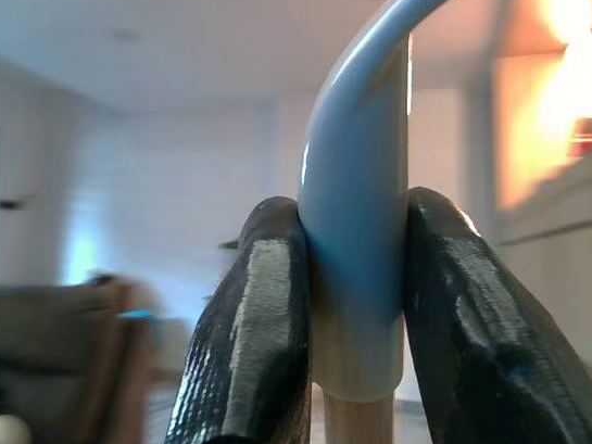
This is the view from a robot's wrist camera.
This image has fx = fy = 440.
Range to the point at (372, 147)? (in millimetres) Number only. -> 80
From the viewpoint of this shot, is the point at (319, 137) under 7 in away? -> yes
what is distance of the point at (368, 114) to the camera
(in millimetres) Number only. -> 79
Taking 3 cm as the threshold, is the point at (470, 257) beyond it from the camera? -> yes
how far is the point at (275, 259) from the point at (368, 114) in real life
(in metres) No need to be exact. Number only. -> 0.03
